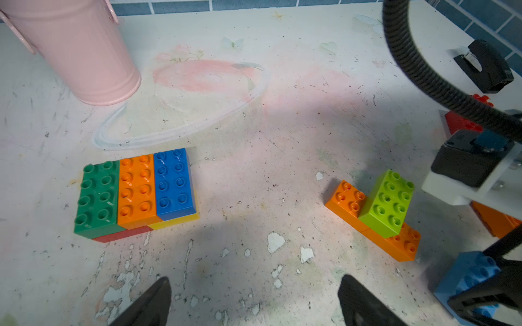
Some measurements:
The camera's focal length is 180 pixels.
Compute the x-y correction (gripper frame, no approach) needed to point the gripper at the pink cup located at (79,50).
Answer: Left by 19.6 centimetres, up by 11.1 centimetres
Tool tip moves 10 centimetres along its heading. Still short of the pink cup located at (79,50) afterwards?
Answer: Yep
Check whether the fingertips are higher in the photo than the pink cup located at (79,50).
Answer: Nope
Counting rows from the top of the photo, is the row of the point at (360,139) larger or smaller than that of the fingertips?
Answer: Smaller
